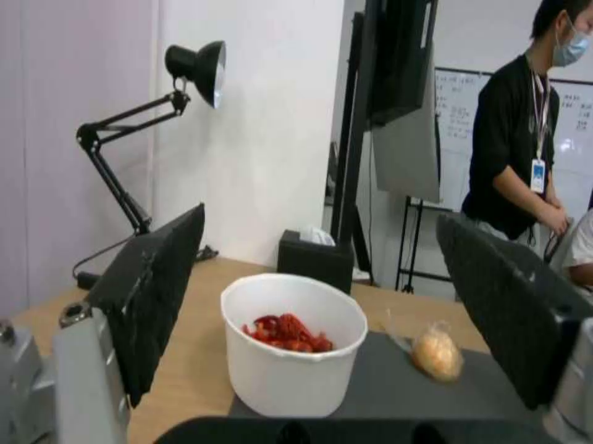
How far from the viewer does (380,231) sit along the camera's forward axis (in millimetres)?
2962

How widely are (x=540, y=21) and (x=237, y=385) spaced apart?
1780 mm

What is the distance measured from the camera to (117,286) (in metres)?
0.08

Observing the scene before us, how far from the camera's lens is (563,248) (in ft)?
6.13

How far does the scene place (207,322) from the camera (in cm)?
60.3

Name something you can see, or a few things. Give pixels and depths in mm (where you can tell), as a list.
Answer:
- black tissue box [314, 258]: 782 mm
- clear-wrapped yellowish ball [437, 357]

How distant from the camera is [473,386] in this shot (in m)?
0.53

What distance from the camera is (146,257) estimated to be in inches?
3.59

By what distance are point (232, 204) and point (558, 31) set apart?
1.54m

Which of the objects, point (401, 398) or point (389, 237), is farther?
point (389, 237)

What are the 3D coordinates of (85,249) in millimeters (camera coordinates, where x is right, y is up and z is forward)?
(-686, -74, 965)

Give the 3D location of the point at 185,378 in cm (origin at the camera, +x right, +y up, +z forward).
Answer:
(-17.1, -18.4, 46.0)

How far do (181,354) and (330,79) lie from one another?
0.65m

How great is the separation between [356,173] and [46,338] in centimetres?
83.9

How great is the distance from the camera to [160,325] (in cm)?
9.5

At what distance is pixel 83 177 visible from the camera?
3.066 ft

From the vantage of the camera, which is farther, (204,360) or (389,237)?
(389,237)

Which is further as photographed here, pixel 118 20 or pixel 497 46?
pixel 497 46
